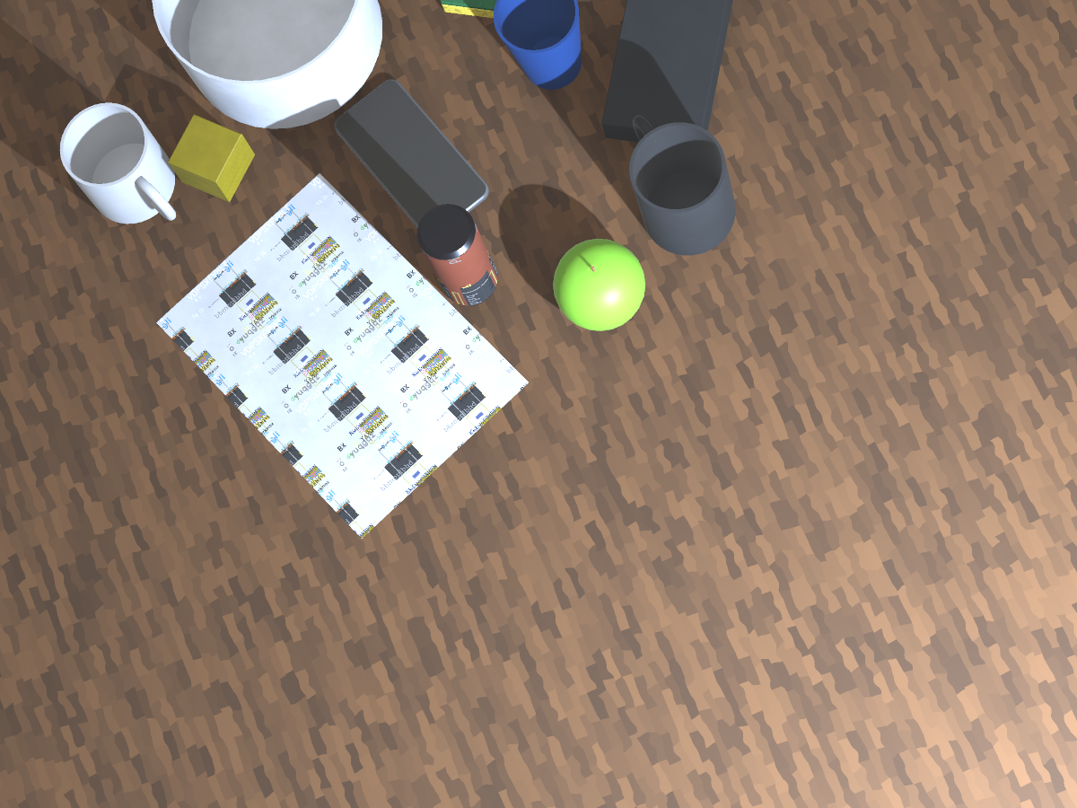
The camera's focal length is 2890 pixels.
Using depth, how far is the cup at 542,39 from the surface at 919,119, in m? 0.37 m
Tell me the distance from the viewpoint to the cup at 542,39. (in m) 2.75 m
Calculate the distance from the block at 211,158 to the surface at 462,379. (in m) 0.32 m
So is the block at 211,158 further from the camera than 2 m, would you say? yep
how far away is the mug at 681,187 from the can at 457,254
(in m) 0.25 m
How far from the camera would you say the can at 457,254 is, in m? 2.56 m
